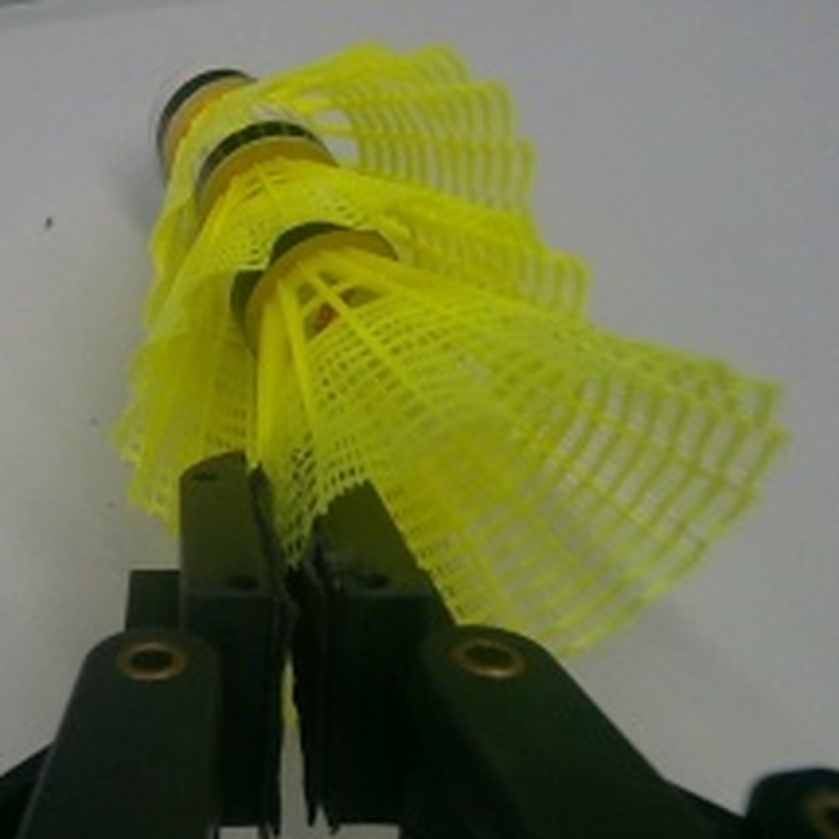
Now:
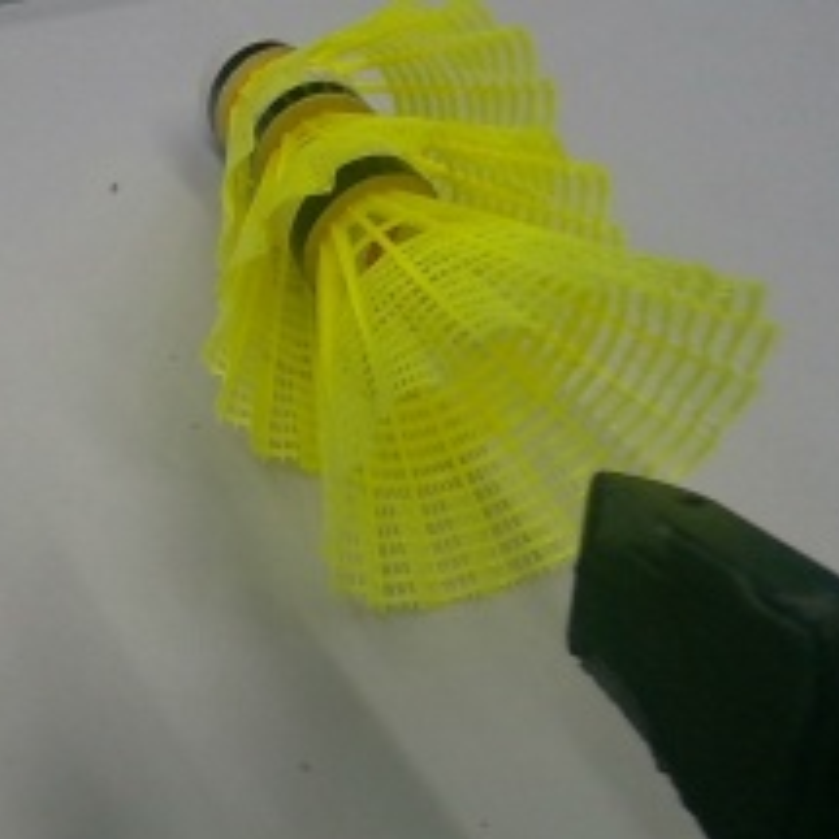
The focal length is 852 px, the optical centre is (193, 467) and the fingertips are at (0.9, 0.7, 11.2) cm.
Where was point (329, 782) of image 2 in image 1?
out of view
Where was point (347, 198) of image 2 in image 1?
[298, 252]
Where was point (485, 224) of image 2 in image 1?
[456, 294]
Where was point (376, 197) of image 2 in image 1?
[330, 254]
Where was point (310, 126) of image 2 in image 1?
[262, 172]
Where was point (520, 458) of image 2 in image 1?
[479, 559]
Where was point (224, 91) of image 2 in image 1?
[175, 120]
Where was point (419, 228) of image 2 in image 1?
[379, 292]
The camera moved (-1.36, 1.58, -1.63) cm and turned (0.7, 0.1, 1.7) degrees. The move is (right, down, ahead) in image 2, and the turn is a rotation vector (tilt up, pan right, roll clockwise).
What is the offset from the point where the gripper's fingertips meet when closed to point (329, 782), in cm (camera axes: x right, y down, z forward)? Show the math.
In image 1: out of view, so can't triangulate
Estimated depth ≈ 12.0 cm
Right of the camera = (x − centre x) × depth ÷ focal length = (329 − 193) × 12.0 ÷ 852 = 1.9 cm
Down from the camera = (y − centre y) × depth ÷ focal length = (782 − 467) × 12.0 ÷ 852 = 4.4 cm
Offset = (right, down, depth) − fingertips = (1.9, 4.4, 12.0) − (0.9, 0.7, 11.2) = (1.0, 3.7, 0.8) cm
If I closed now, would that point be between the fingertips? no
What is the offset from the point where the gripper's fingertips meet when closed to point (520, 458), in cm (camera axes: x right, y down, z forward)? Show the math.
In image 1: (479, 559)
Lens distortion: small
Corrected for the turn = (479, 559) rotated by (-0.7, -0.1, -1.7) degrees = (480, 561)
Shift in y = 561 − 458 = 103 px
Pixels from centre = 561 − 467 = 94 px
Depth = (focal length × move down − pixels from centre × move ahead) ÷ shift = (852 × 1.58 − 94 × (-1.63)) ÷ 103 = (1346.16 − (-153.22)) ÷ 103 = 1499.38 ÷ 103 = 14.6 cm
Right of the camera = (x − centre x) × depth ÷ focal length = (520 − 193) × 14.6 ÷ 852 = 5.6 cm
Down from the camera = (y − centre y) × depth ÷ focal length = (458 − 467) × 14.6 ÷ 852 = -0.2 cm
Offset = (right, down, depth) − fingertips = (5.6, -0.2, 14.6) − (0.9, 0.7, 11.2) = (4.7, -0.9, 3.4) cm
If I closed now, would that point be between the fingertips? no
